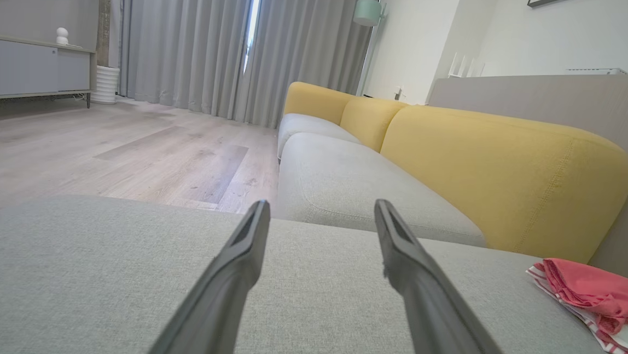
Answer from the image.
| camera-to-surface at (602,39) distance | 1.06 metres |
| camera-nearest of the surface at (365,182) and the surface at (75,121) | The surface at (365,182) |
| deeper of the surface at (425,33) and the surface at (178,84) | The surface at (178,84) |
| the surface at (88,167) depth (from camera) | 1.28 metres |
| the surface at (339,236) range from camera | 0.44 metres |
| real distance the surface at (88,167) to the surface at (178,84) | 2.43 metres |
